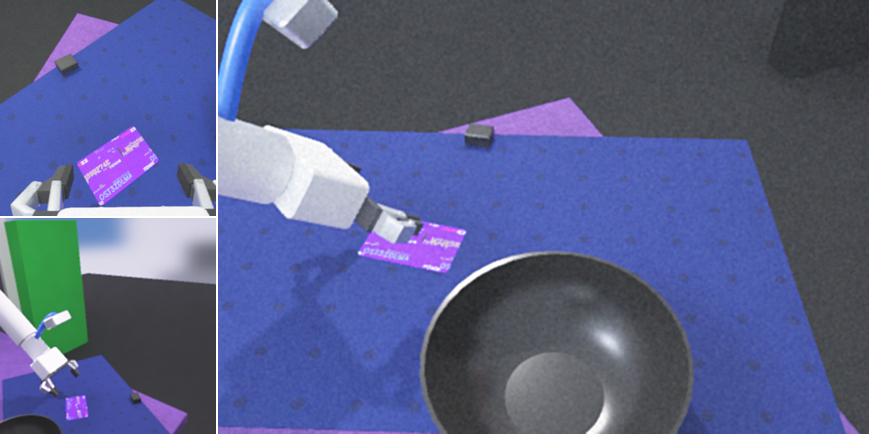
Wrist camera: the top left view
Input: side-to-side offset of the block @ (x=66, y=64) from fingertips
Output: It comes to 7.9 centimeters left.
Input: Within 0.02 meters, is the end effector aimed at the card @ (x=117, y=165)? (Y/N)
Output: N
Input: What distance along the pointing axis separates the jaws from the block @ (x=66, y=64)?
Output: Still 13.8 centimeters.
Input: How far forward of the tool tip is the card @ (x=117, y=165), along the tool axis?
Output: About 5.5 centimeters.
